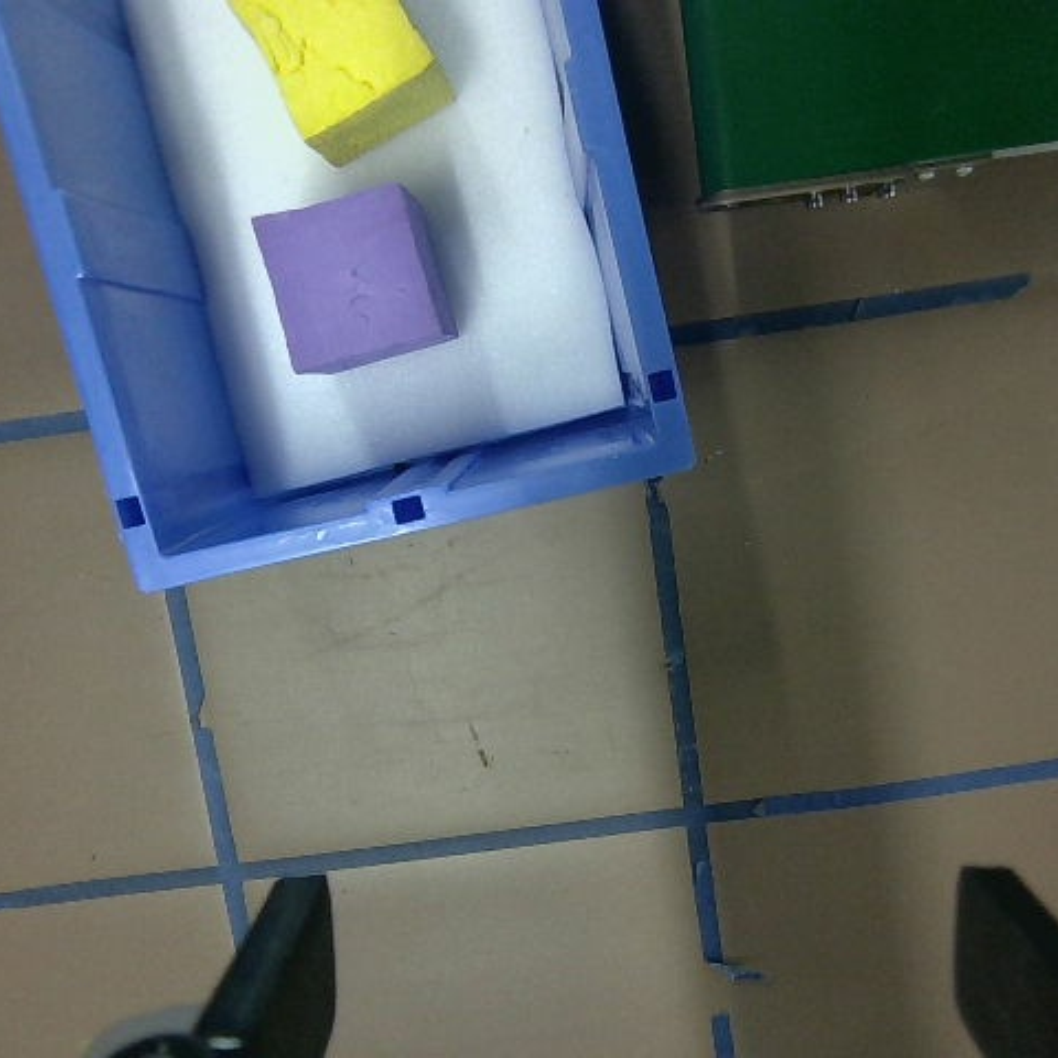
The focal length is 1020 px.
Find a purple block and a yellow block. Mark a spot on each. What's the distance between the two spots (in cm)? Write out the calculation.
Purple block: at (355, 274), depth ≈ 38.1 cm
Yellow block: at (347, 62), depth ≈ 37.3 cm
Offset in the image plane ≈ 7.6 cm
Depth offset = 38.1 - 37.3 = 0.8 cm
Straight-line distance = √(offset in the image plane² + depth offset²) = √(7.6² + 0.8²) = 7.6 cm
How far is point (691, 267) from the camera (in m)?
0.469
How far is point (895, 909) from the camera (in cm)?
52.1
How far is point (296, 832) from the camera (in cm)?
52.3
